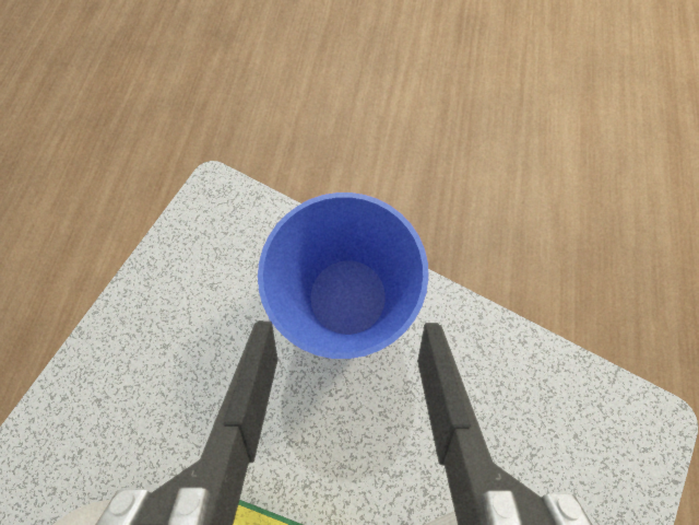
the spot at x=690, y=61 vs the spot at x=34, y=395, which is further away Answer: spot at x=690, y=61
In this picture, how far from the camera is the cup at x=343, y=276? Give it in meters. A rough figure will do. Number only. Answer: 0.26
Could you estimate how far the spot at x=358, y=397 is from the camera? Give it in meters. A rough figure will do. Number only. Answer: 0.24
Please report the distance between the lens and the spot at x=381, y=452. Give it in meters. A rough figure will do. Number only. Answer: 0.23
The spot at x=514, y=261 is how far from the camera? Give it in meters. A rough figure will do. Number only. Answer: 0.26
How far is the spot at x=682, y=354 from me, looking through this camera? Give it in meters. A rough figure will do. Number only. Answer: 0.24
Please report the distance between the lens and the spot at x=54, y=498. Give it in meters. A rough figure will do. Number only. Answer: 0.22
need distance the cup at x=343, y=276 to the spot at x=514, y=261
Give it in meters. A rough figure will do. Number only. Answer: 0.14
